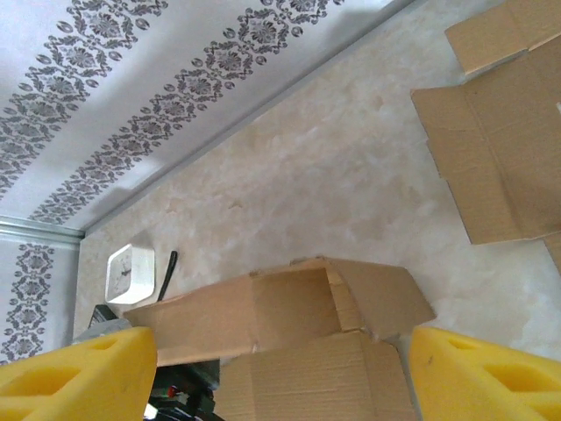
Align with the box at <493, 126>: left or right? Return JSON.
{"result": "right"}

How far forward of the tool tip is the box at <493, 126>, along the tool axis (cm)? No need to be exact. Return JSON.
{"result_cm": 22}

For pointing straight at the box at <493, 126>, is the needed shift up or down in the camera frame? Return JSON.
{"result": "up"}

